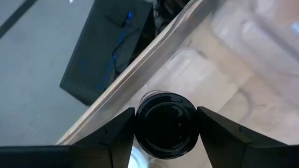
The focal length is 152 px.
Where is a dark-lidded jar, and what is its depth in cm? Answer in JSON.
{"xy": [166, 126], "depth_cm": 9.9}
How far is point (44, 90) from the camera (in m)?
1.111
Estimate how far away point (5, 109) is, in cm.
112.7
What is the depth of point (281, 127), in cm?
21.7
